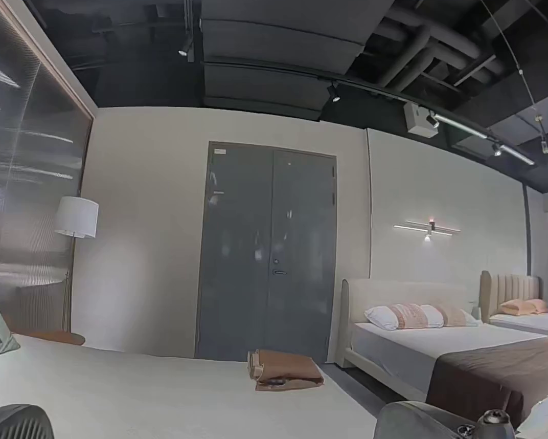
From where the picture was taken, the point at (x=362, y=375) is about 2.55 metres away.
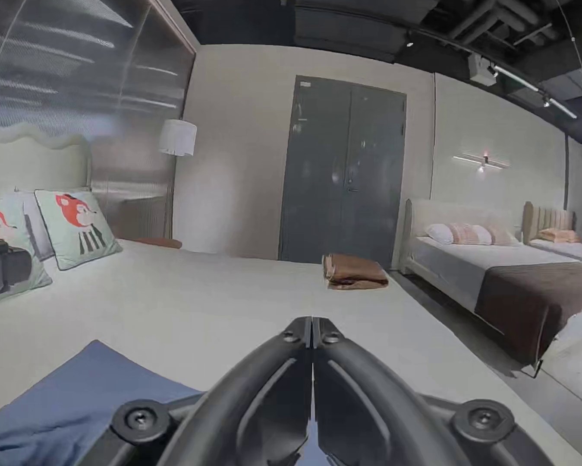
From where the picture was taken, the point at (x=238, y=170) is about 2.78 metres away.
